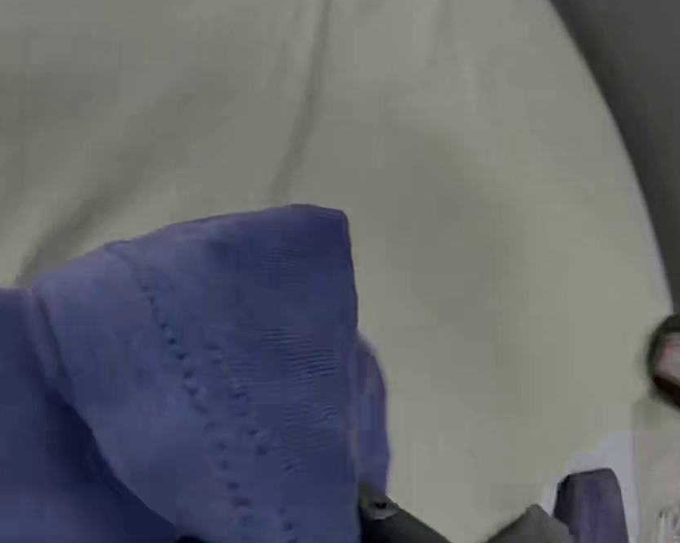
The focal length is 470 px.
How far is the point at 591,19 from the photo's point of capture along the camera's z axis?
2.355 feet

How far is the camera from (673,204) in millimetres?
653

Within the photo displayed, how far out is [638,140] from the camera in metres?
0.686

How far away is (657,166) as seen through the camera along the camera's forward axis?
666mm

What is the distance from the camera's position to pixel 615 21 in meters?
0.681
